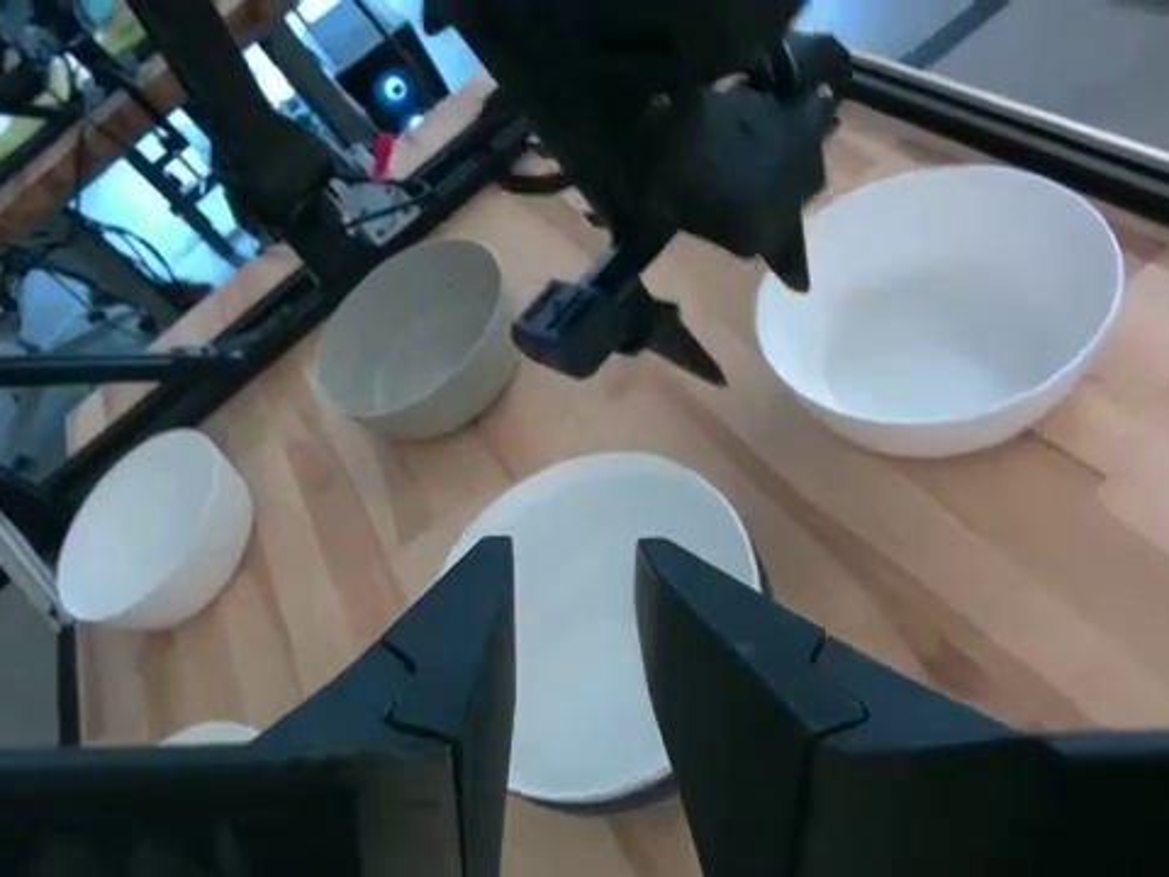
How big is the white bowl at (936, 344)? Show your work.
Real span ≈ 15.9 cm
Opposite edges: (844, 434), (1035, 175)
Span in the image = √((1035 − 844)² + (434 − 175)²) = 322 px
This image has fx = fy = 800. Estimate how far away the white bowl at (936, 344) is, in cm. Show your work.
Distance from the camera = focal length × real span ÷ span in the image = 800 × 15.9 ÷ 322 = 39.5 cm
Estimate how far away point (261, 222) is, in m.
0.647
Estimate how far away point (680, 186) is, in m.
0.303
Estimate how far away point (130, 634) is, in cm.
62.3
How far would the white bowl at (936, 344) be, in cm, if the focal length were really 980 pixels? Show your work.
Distance from the camera = focal length × real span ÷ span in the image = 980 × 15.9 ÷ 322 = 48.4 cm
